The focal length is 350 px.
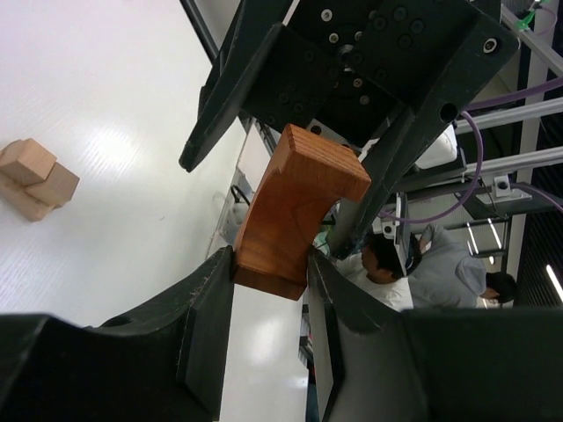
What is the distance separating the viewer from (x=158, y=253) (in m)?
0.52

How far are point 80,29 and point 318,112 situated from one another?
16.66 inches

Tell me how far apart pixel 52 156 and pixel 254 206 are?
308 mm

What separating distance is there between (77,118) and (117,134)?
0.06 m

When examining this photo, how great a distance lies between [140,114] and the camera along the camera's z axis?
0.53m

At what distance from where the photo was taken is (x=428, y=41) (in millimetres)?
160

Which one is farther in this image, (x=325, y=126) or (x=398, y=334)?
(x=325, y=126)

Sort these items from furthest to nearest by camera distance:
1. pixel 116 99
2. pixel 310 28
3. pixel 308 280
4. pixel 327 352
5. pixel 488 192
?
pixel 488 192 > pixel 116 99 > pixel 310 28 > pixel 308 280 > pixel 327 352

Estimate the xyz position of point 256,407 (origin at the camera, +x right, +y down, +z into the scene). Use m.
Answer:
(-0.059, 0.407, 0.710)

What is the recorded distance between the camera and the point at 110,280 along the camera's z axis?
16.89 inches

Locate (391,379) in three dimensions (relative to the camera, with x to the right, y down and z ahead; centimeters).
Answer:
(1.3, 2.0, 4.0)

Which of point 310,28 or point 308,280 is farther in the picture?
point 310,28

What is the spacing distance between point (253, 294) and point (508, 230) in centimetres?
562.8

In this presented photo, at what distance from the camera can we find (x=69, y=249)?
385 millimetres

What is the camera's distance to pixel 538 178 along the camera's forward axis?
12.492 ft

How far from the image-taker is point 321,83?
18.0 centimetres

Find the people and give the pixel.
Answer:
[449, 259]

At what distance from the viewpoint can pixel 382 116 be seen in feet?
0.65
